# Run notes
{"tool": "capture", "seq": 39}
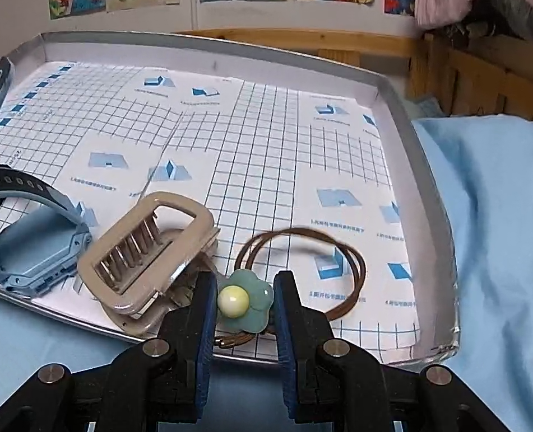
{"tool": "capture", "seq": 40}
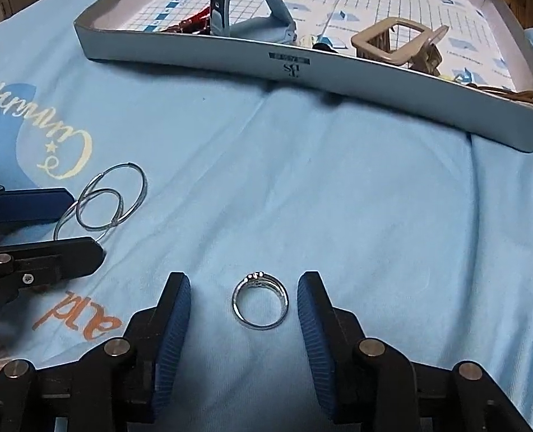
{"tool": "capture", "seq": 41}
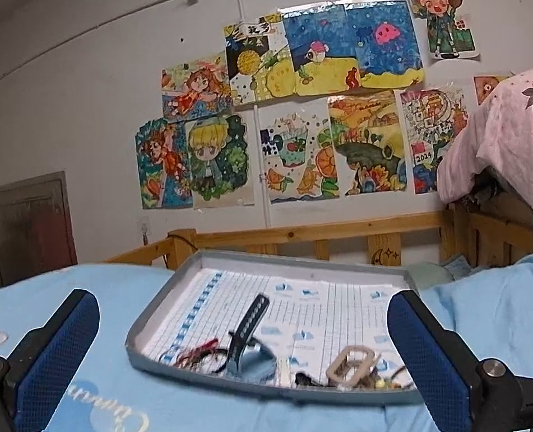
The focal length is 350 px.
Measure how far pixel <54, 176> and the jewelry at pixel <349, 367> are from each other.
Best guess: 1721 millimeters.
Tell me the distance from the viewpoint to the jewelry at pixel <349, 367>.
Roughly 341 millimeters from the viewpoint.
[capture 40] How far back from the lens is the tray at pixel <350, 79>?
Roughly 179 millimeters from the viewpoint.
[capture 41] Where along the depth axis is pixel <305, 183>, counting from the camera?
Looks like 1257 millimeters.
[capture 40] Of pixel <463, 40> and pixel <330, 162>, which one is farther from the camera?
Pixel <463, 40> sits farther back.
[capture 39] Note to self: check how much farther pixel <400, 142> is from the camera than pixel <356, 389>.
Estimated 168 millimeters.
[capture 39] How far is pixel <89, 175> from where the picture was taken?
I'd say 188 millimeters.
